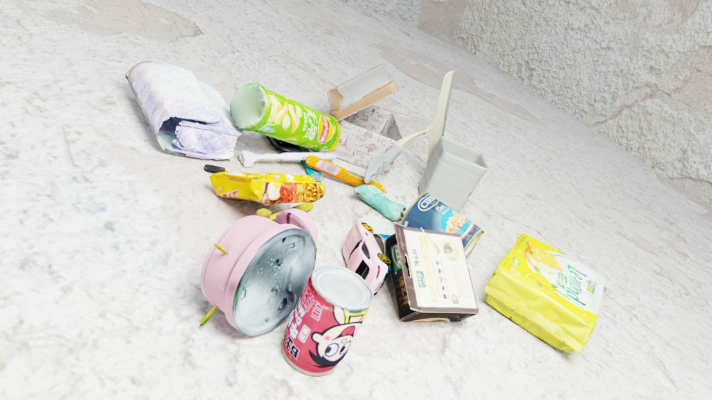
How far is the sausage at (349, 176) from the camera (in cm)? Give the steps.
Opposite edges: (304, 158), (383, 192)
Real size parallel to the image plane ≈ 14.7 cm
Size in the image = √((383 − 304)² + (192 − 158)²) = 86 px
Focal length ≈ 590 px
Distance = focal length × real size / size in the image = 590 × 14.7 / 86 = 100.8 cm
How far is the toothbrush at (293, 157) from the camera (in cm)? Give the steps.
Opposite edges: (238, 156), (336, 158)
Real size parallel to the image plane ≈ 16.1 cm
Size in the image = √((336 − 238)² + (158 − 156)²) = 98 px
Distance = focal length × real size / size in the image = 590 × 16.1 / 98 = 96.9 cm
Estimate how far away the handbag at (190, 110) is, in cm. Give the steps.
Opposite edges: (161, 63), (211, 160)
Real size parallel to the image plane ≈ 16.8 cm
Size in the image = √((211 − 161)² + (160 − 63)²) = 109 px
Distance = focal length × real size / size in the image = 590 × 16.8 / 109 = 90.9 cm
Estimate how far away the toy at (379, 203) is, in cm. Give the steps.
Opposite edges: (355, 186), (402, 218)
Real size parallel to the image plane ≈ 9.3 cm
Size in the image = √((402 − 355)² + (218 − 186)²) = 57 px
Distance = focal length × real size / size in the image = 590 × 9.3 / 57 = 96.3 cm
